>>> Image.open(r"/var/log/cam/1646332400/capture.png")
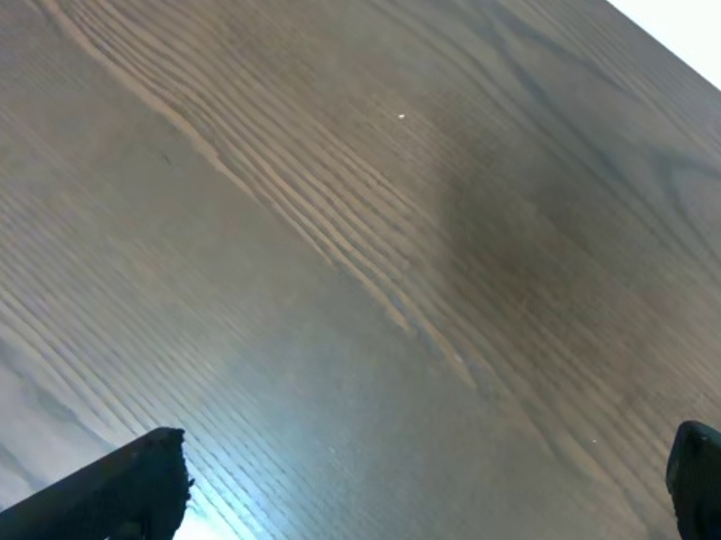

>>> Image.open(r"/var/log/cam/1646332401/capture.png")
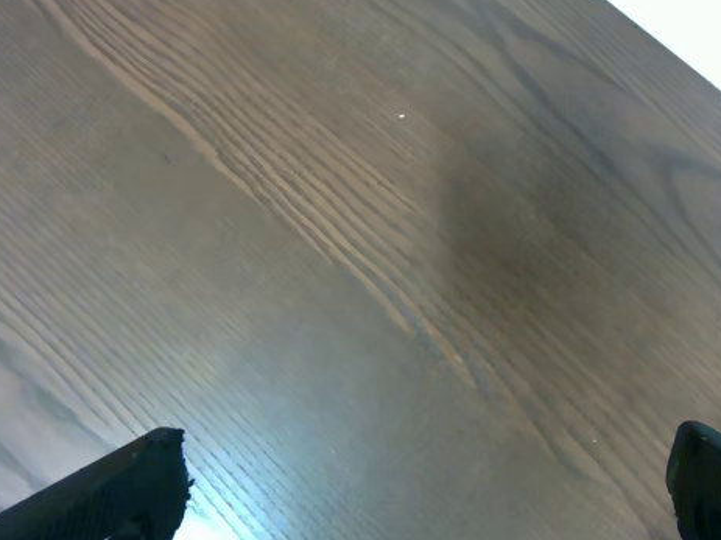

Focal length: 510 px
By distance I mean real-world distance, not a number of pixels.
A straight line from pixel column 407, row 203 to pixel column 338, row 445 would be 187 mm long.
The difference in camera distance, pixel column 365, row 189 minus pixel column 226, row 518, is 55 mm.
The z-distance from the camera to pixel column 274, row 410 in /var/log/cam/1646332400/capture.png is 358 mm.
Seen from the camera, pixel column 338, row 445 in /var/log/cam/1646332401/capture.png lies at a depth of 353 mm.
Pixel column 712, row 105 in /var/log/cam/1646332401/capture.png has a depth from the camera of 420 mm.
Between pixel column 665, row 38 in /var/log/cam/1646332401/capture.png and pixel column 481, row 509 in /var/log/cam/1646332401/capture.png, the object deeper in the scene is pixel column 665, row 38 in /var/log/cam/1646332401/capture.png.
